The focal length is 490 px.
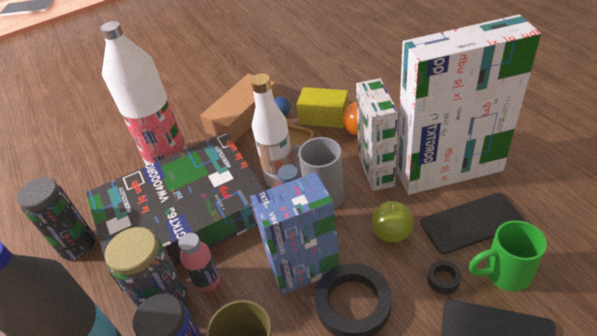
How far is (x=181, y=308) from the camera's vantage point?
63.0cm

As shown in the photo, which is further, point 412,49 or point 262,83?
point 262,83

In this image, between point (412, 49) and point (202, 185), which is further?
point (202, 185)

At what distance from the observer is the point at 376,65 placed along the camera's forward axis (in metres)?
1.151

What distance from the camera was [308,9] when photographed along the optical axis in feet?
4.502

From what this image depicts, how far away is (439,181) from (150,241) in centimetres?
49.9

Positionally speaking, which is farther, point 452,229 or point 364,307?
point 452,229

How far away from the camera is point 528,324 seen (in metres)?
0.679

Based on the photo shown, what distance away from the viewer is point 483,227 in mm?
797

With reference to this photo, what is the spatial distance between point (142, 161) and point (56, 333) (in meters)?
0.516

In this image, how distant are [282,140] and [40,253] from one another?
0.481 m

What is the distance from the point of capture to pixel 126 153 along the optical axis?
103.5 cm

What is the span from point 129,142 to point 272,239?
54.3cm

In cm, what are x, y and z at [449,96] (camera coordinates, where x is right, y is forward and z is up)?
(22.5, 72.7, 10.7)

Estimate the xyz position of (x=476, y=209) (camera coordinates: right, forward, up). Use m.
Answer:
(0.301, 0.824, -0.069)

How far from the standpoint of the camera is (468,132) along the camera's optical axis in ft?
2.598

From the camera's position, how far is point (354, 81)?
3.674 ft

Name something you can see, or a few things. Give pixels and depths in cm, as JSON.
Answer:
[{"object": "box", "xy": [298, 231], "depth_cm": 66.8}, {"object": "jar", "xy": [143, 266], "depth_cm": 65.2}, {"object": "block", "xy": [322, 107], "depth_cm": 98.5}, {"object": "mug", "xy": [320, 157], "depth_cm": 86.5}]
